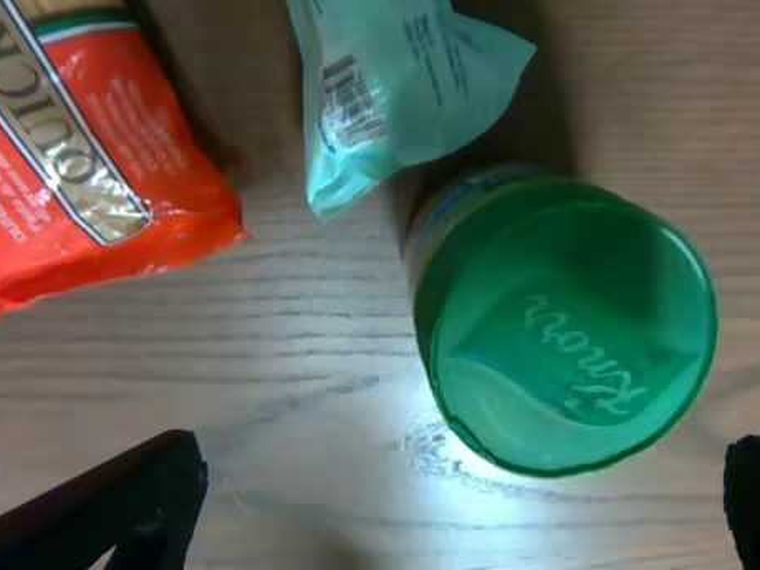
What left/right and up/down correction puts the packet near column 413, row 67 dead ahead of the jaws?
Options: left by 1.1 cm / down by 6.0 cm | left by 1.1 cm / up by 6.0 cm
Answer: left by 1.1 cm / up by 6.0 cm
depth of the packet near column 413, row 67
Options: 3.4 cm | 13.1 cm | 25.7 cm | 6.7 cm
Answer: 13.1 cm
